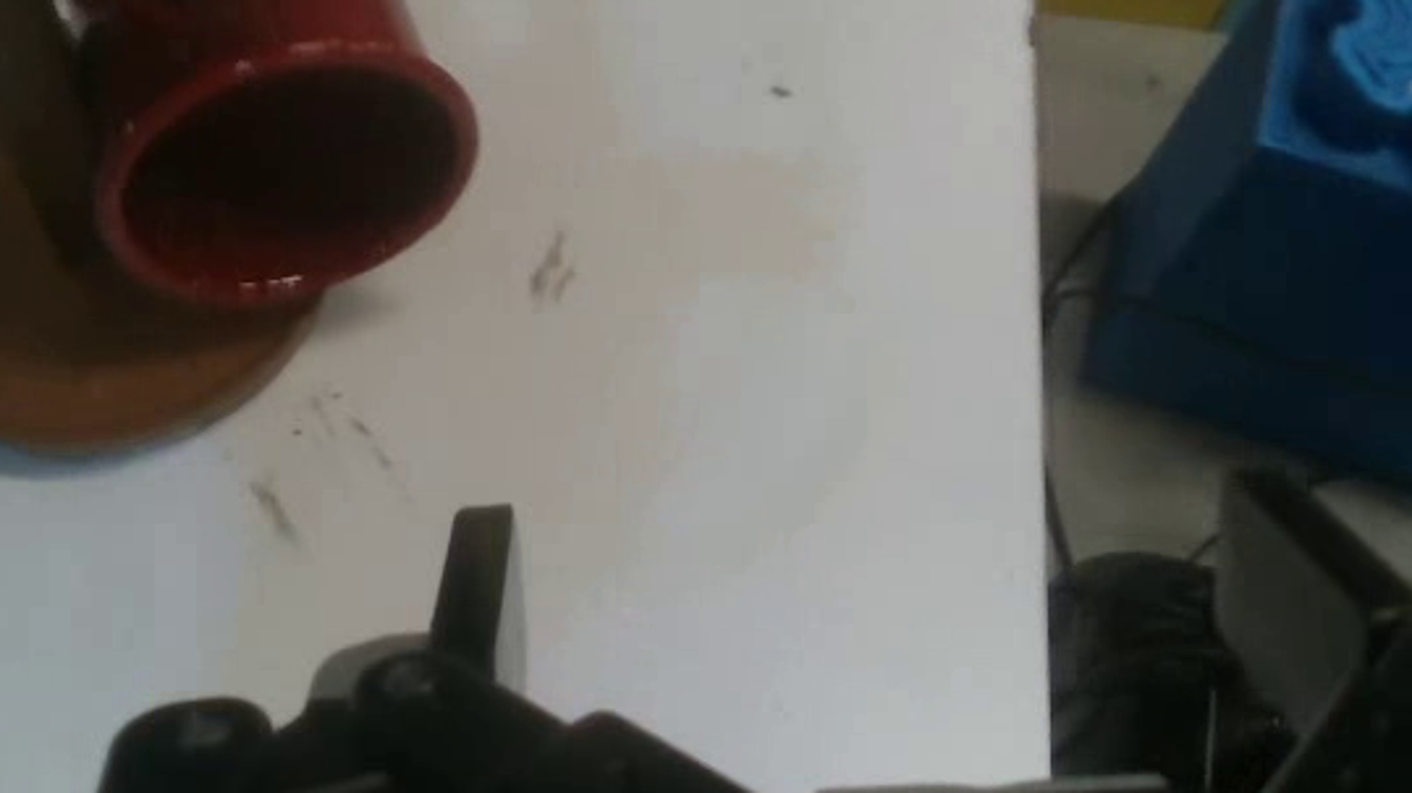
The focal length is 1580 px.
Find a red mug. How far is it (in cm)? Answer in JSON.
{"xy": [286, 134], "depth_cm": 47.7}
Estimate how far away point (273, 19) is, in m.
0.383
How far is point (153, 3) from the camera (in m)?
0.386
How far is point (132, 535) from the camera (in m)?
0.455
